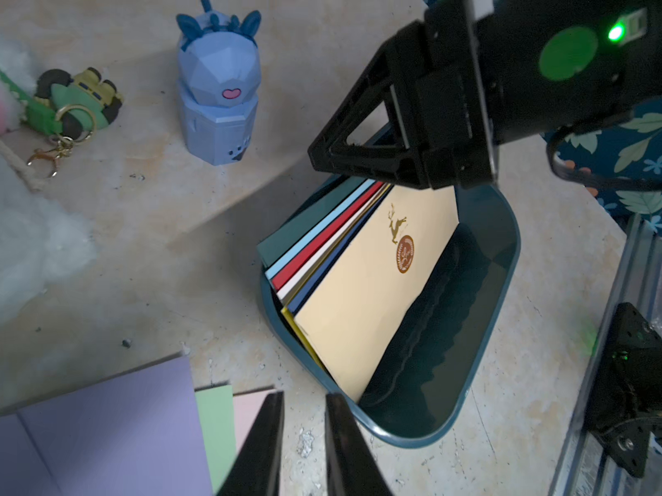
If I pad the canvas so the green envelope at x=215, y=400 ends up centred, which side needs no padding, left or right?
Right
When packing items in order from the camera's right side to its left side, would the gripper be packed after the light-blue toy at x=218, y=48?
No
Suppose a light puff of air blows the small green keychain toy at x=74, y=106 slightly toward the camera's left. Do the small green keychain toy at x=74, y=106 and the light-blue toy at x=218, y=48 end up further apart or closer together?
Further apart
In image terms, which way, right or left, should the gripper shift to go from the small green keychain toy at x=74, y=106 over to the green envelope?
Right
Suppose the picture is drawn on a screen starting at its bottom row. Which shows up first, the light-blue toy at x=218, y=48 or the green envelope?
The green envelope
